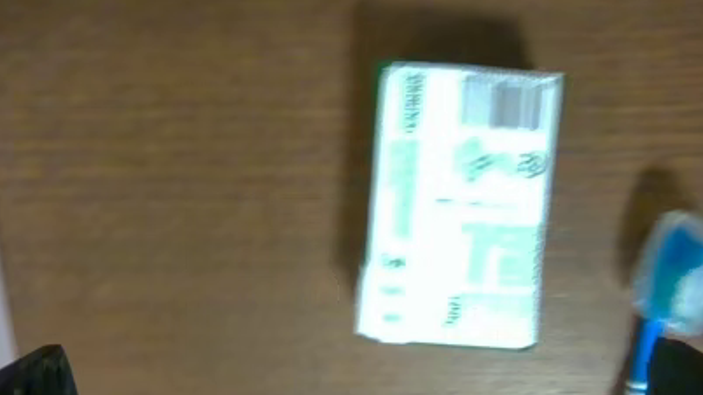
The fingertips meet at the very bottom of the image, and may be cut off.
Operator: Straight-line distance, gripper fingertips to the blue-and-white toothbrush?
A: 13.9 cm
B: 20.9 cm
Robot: A
